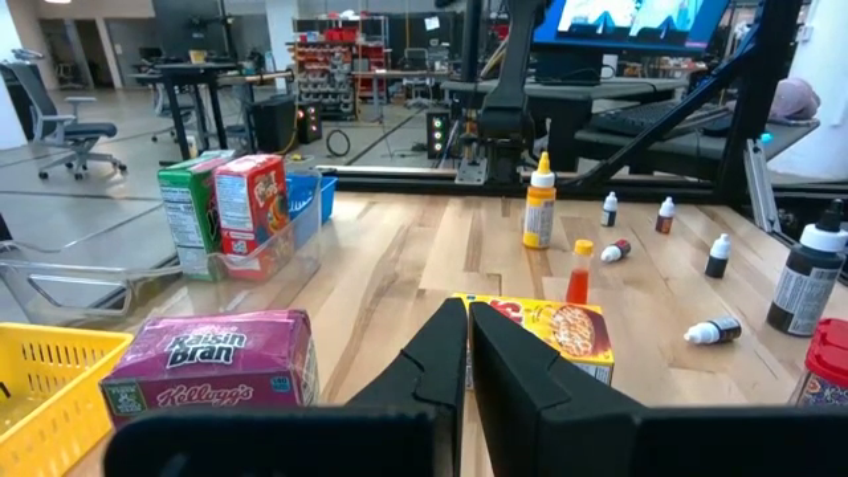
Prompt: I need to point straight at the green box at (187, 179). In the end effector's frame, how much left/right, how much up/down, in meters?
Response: Move the gripper 0.256 m left and 0.032 m down.

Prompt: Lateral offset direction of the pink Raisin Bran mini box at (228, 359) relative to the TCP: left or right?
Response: That's left.

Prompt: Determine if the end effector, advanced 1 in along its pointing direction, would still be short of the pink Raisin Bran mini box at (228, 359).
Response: yes

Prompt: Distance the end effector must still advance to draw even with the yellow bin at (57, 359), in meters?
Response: Still 0.179 m.

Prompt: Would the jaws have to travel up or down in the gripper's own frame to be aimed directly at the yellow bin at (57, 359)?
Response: Shift down.

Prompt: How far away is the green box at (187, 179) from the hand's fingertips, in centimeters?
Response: Looks like 42.0 cm.

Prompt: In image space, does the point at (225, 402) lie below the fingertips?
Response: Yes.

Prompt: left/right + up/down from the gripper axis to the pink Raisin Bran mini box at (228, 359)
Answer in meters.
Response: It's 0.093 m left and 0.051 m down.

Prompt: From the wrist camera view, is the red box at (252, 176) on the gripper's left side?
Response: yes

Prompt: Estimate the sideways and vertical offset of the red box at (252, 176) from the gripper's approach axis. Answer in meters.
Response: To center the red box at (252, 176) on the tool axis, the gripper moves 0.194 m left and 0.032 m down.

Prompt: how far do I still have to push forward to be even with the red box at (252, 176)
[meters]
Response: Roughly 0.344 m ahead of the tips.

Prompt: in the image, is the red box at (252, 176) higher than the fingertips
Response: Yes.

